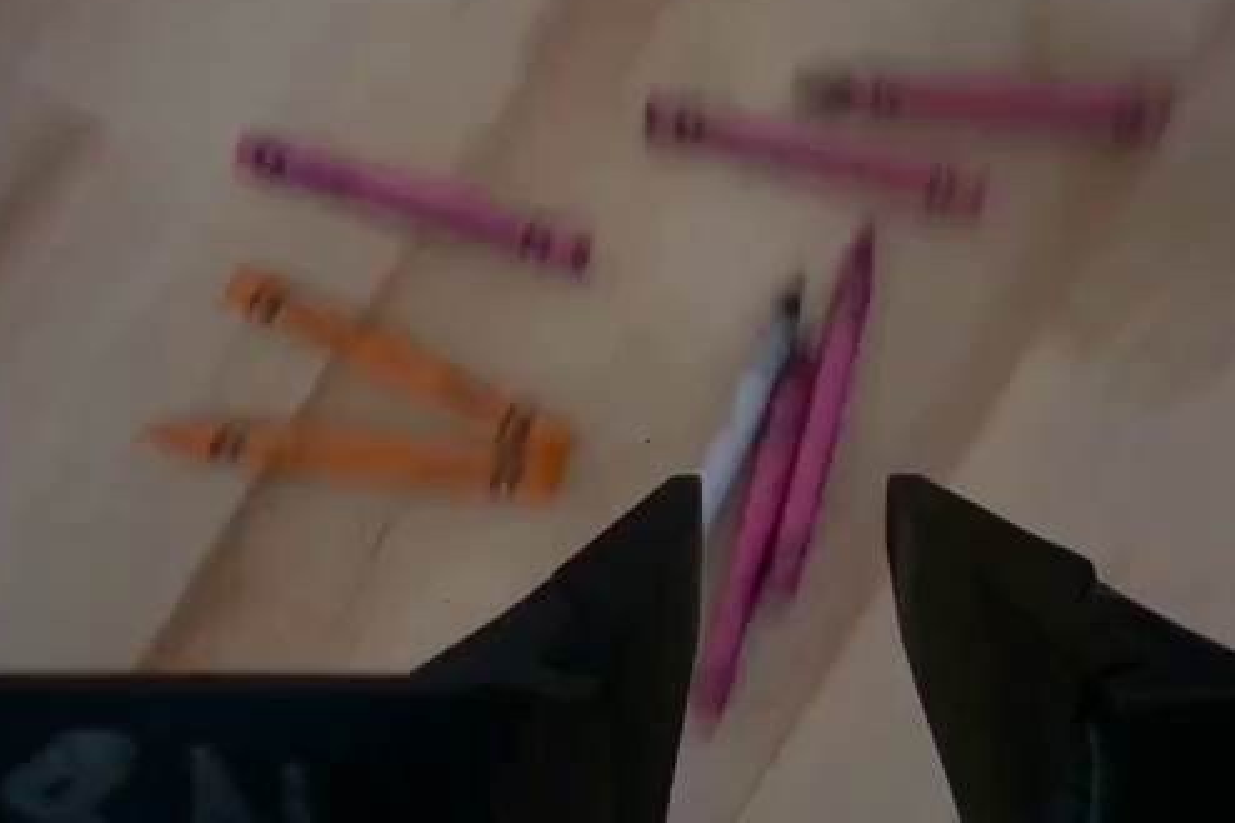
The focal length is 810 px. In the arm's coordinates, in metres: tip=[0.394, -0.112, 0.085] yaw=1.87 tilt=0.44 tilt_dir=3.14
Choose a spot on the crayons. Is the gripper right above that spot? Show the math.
Crayons: pixel (781, 486)
Going straight down, the gripper lands at: (733, 486)
Gap right in the picture ≈ 0.011 m
Gap up in the picture ≈ 0.001 m
Picture right, in the arm's axes = (cos(yaw), sin(yaw)) = (cos(1.87), sin(1.87)) = (-0.295, 0.956)
Picture up, in the arm's axes = (-sin(yaw), cos(yaw)) = (-0.956, -0.295)
Move = gap right × picture right + gap up × picture up = 0.011 × (-0.295, 0.956) + 0.001 × (-0.956, -0.295) = (-0.004, 0.010) m
Target = tip + move = (0.394, -0.112) + (-0.004, 0.010) = (0.390, -0.102) m
Distance to move = √((-0.004)² + 0.010²) = 0.011 m
Lined up (within 0.02 m)? 0.011 < 0.02, so yes
